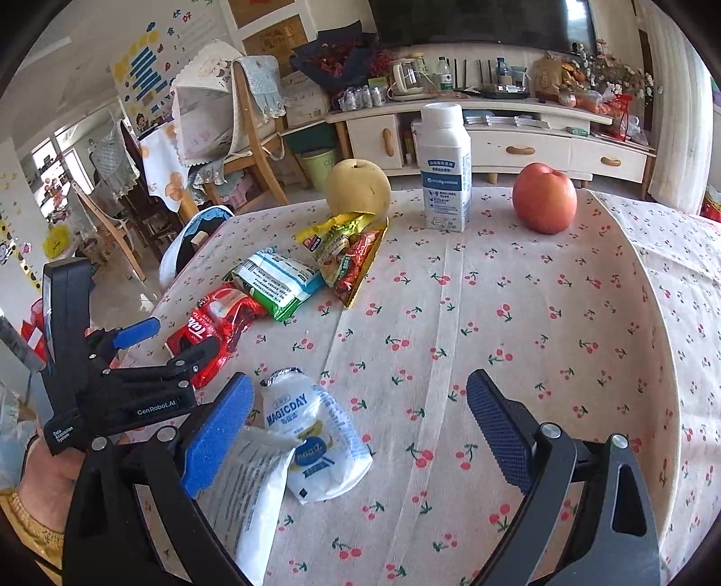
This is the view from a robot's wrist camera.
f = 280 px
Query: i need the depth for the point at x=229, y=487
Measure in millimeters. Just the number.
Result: 122
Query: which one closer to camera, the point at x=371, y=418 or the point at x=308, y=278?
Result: point at x=371, y=418
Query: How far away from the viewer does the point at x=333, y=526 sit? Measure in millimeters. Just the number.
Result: 123
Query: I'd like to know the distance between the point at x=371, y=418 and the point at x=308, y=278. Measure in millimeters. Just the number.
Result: 147
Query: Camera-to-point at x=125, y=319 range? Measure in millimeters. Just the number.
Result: 1268
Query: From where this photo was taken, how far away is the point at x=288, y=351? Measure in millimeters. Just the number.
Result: 224
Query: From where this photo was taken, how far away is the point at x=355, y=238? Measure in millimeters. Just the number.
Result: 244
